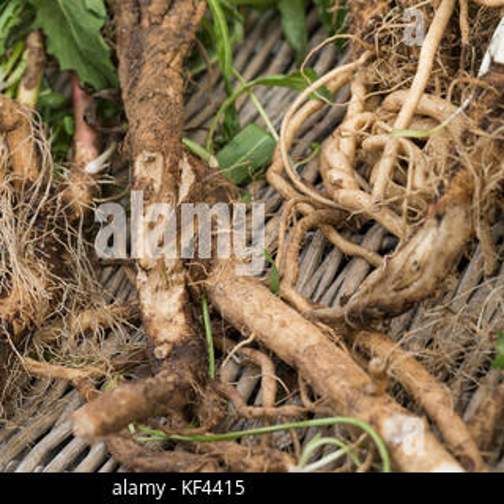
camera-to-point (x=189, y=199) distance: 0.52 m
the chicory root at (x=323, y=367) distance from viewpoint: 0.47 m
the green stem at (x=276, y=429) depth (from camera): 0.47 m
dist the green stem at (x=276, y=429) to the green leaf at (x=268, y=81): 0.18 m
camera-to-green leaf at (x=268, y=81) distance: 0.56 m
